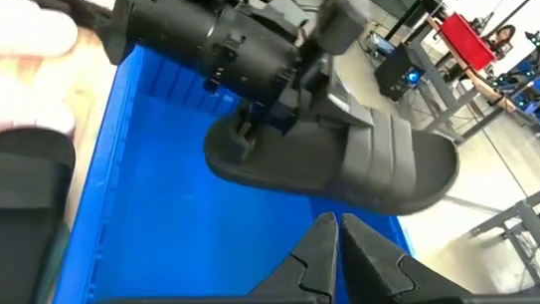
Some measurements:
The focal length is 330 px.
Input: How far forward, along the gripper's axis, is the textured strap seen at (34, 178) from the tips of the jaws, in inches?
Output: 9.5
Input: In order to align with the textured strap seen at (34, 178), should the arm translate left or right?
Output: left
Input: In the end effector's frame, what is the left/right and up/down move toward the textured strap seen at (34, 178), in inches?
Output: left by 13.0, then down by 3.2
